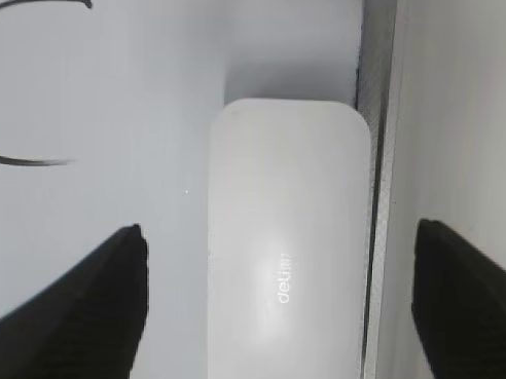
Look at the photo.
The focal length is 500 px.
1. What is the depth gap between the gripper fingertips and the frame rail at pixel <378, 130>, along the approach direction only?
The frame rail at pixel <378, 130>: 4.3in.
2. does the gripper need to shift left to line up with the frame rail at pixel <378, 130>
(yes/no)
No
